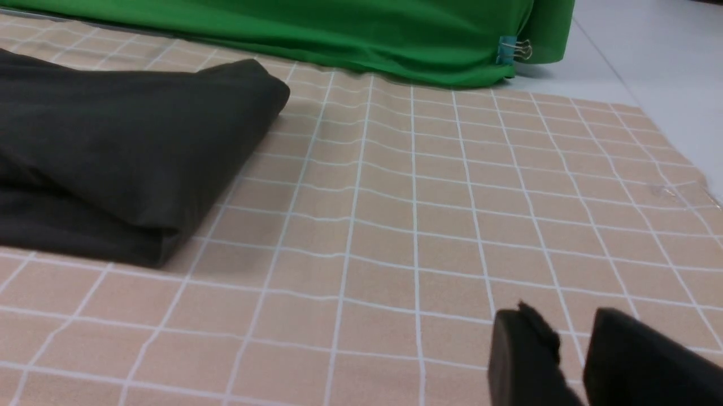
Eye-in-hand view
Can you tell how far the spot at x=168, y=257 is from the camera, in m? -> 0.327 metres
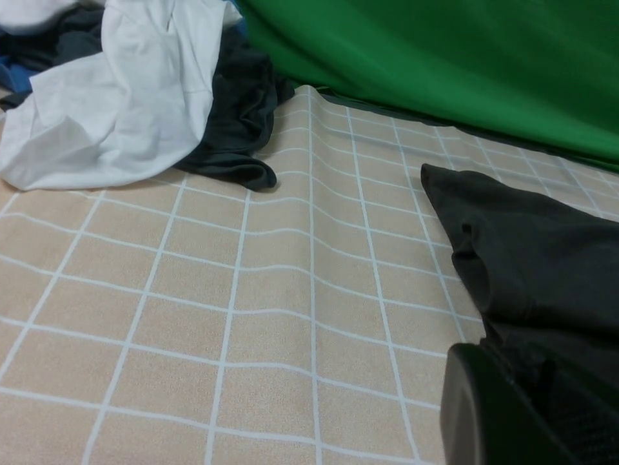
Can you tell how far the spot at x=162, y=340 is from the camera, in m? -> 0.291 metres
